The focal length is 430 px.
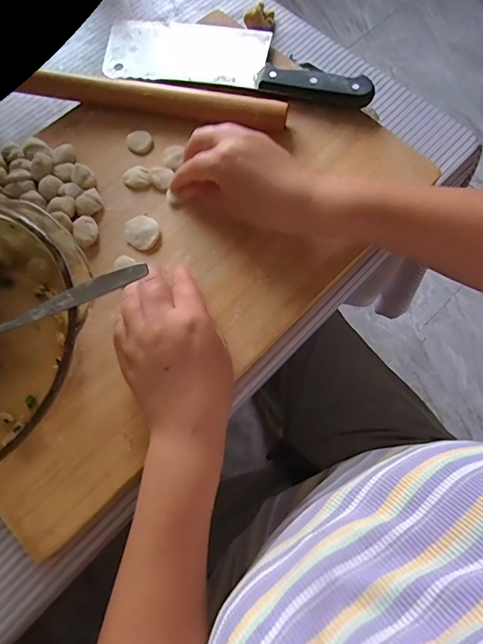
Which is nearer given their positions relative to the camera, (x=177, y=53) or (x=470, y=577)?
(x=470, y=577)

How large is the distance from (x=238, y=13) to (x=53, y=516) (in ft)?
1.814

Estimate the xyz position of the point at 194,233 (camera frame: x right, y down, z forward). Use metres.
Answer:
(-0.042, -0.079, 0.389)

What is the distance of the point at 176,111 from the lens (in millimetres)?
415

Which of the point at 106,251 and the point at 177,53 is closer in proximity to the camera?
the point at 106,251

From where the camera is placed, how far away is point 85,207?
1.269 ft

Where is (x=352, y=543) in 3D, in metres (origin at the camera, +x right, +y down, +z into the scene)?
(0.061, 0.122, 0.238)

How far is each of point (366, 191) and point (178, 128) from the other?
20.4 centimetres

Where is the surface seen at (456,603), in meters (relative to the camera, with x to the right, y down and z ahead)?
(0.097, 0.127, 0.194)

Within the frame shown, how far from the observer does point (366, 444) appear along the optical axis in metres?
0.500

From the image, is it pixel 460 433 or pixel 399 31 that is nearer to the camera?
pixel 460 433

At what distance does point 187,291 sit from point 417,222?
0.588ft

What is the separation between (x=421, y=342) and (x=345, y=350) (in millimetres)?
661

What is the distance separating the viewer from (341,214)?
33.5 cm

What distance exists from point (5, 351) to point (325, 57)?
1.498 feet

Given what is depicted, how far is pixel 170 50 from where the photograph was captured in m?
0.457

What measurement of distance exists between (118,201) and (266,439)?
0.782 m

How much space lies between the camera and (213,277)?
1.221 ft

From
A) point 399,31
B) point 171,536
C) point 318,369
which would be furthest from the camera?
point 399,31

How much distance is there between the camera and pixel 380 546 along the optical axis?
0.763 feet

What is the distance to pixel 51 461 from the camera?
1.068 ft

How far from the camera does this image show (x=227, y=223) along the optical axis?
37.6 cm

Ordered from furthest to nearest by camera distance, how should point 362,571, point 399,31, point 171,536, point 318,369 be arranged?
point 399,31
point 318,369
point 171,536
point 362,571
